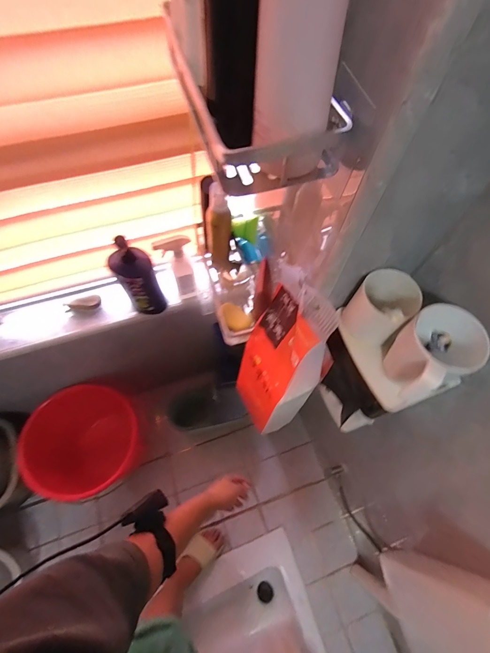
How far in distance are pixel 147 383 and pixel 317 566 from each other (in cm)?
97.0

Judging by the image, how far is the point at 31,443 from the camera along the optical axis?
3.425 feet

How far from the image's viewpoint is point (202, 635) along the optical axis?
1.196 meters

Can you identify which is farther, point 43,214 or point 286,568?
point 286,568

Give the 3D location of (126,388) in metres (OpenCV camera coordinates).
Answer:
(-0.465, 0.241, 1.232)

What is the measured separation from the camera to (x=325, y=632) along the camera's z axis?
1.134 meters

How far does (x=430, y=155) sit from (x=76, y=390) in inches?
46.05

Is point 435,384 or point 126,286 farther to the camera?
point 126,286

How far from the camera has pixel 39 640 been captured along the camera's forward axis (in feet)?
0.791

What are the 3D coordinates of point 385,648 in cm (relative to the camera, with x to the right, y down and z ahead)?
(49.4, 113.4, 111.2)

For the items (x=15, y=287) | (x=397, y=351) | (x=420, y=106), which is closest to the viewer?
(x=420, y=106)

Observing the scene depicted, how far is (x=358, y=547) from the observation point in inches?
48.14

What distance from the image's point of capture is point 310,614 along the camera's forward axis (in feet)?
3.797

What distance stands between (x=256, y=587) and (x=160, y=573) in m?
1.149

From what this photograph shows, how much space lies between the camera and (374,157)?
28.9 cm

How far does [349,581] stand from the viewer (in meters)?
1.193

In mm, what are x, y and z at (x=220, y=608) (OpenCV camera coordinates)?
(-96, 1121, 1253)

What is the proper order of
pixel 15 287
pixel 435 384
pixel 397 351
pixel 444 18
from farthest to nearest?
pixel 15 287 > pixel 397 351 > pixel 435 384 > pixel 444 18

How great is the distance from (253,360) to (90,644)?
1.534ft

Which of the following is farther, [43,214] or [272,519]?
[272,519]

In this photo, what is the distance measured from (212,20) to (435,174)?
24.4cm

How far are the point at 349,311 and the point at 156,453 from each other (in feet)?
3.560

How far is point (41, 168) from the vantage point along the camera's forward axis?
53.6cm
